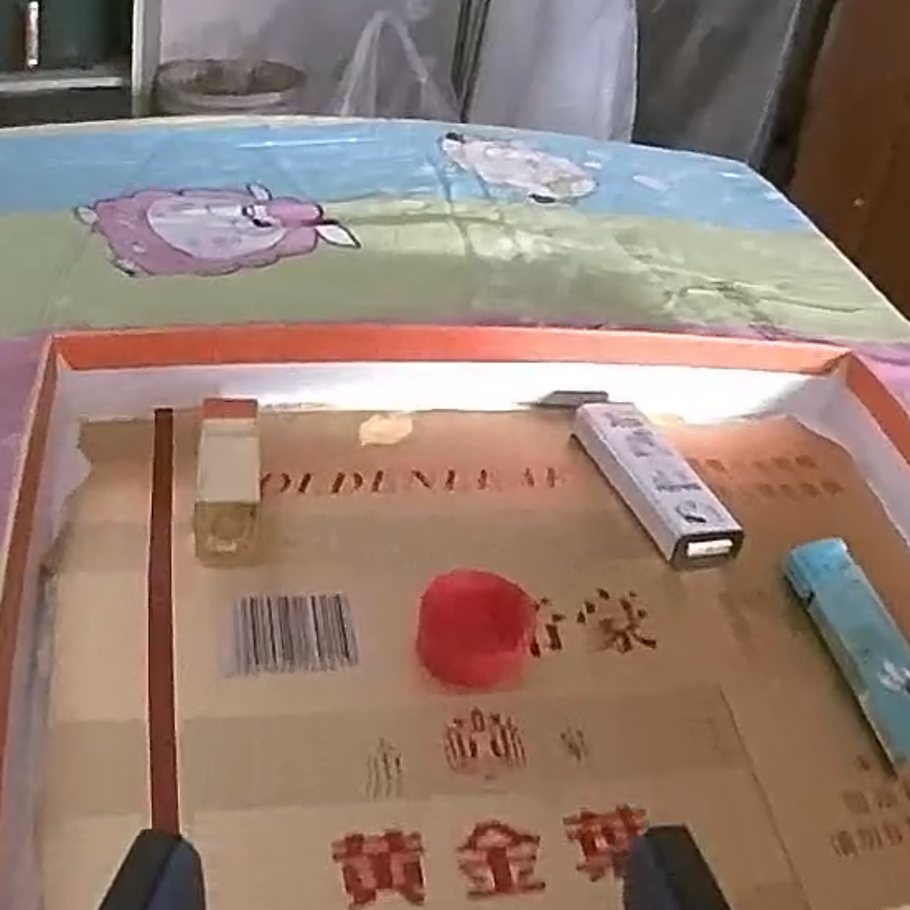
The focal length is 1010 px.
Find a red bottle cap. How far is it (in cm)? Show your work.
Position in the image: (473, 632)
Edge pixels: (466, 689), (481, 571)
Size in pixels = √((481 − 466)² + (689 − 571)²) = 119 px
Physical size ≈ 3.2 cm
Distance = focal length × physical size ÷ size in pixels = 1010 × 3.2 ÷ 119 = 27.2 cm
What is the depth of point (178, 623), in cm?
25.9
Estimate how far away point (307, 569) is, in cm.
28.1
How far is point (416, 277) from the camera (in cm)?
42.9
